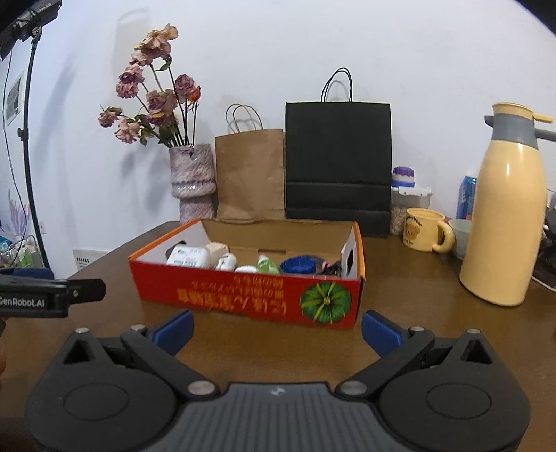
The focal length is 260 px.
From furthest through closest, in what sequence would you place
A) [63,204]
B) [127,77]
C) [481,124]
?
[63,204] → [481,124] → [127,77]

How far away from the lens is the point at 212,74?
25.17 inches

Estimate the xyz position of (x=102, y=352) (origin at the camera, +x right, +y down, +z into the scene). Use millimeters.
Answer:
(-54, 31, 61)

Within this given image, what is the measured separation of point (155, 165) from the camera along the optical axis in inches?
31.46

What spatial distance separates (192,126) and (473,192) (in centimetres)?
85.8

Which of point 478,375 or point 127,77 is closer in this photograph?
point 478,375

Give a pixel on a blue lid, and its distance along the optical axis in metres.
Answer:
[298, 266], 0.419 metres

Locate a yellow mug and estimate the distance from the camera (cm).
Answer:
[426, 234], 49.4 cm

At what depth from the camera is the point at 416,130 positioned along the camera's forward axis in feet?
1.922

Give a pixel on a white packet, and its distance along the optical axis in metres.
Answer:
(188, 256), 0.376 metres

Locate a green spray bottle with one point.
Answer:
[267, 267]

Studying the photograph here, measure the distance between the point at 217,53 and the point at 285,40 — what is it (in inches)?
8.43

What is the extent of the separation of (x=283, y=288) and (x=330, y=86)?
0.595 m

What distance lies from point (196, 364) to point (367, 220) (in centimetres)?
49.9

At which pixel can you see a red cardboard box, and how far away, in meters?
[250,299], 0.308 meters

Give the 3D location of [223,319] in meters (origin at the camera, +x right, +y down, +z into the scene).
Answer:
(-0.073, 0.089, 0.322)

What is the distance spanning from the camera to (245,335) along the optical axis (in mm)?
293

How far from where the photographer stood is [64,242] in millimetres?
1081

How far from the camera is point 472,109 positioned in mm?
504

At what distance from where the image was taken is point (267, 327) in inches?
12.06

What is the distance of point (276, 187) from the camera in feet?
2.178

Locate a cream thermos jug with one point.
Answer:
[507,223]

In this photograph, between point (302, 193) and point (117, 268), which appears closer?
point (117, 268)
